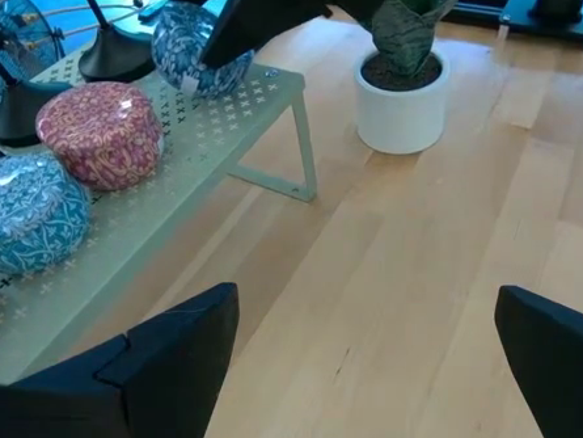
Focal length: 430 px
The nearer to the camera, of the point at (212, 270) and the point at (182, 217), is the point at (182, 217).
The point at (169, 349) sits 7.3 cm from the camera.
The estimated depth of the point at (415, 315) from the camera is 32.8 cm.
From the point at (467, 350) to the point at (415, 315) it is 4.6 cm.
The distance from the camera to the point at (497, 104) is 47.1 cm.
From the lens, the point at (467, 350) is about 30.3 cm away.
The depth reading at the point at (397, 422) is 28.1 cm.
